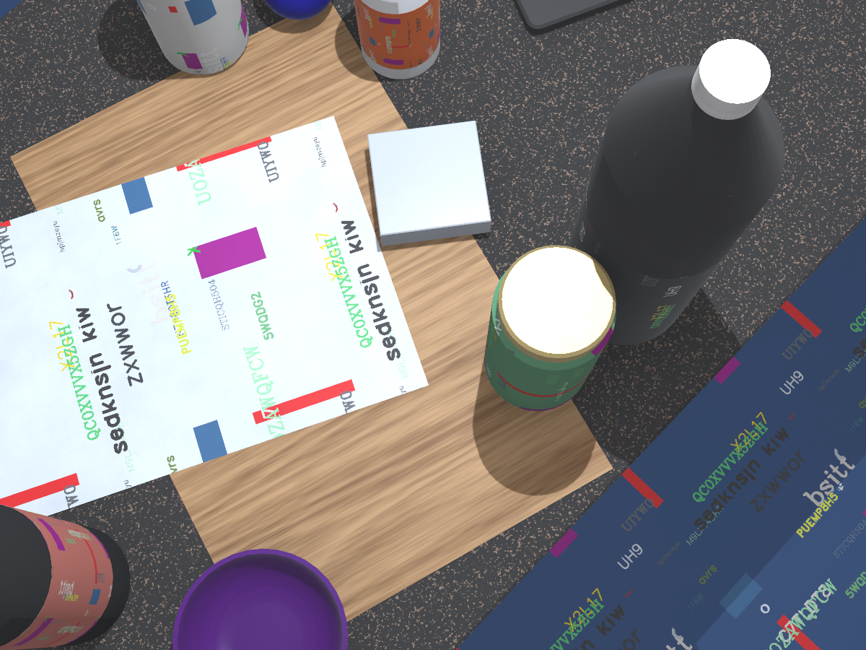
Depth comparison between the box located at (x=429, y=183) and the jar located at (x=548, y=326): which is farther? box
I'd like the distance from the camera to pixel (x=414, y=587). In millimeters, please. 724
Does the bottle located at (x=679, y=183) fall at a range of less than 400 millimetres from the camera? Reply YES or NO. NO
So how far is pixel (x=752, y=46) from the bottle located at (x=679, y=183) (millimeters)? 72
